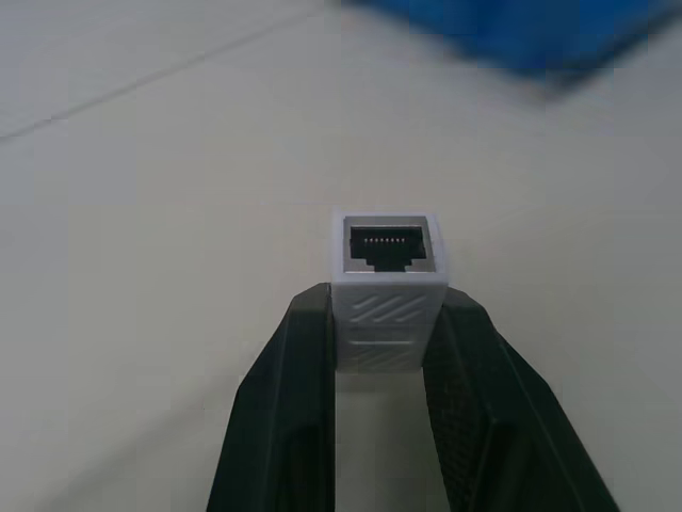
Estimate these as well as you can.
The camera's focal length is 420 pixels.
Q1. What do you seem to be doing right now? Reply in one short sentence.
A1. I seem to be holding a small network coupler between my gripper fingers.

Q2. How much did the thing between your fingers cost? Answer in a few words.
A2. Can't tell from the photo.

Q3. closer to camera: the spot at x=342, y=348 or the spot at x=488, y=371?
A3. The spot at x=488, y=371

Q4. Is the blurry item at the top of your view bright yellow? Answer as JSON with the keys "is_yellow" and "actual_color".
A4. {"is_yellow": false, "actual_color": "blue"}

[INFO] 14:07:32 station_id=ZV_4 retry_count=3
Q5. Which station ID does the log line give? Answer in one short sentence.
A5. The station ID in the log line is ZV_4.

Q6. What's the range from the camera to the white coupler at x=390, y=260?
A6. 7.8 cm

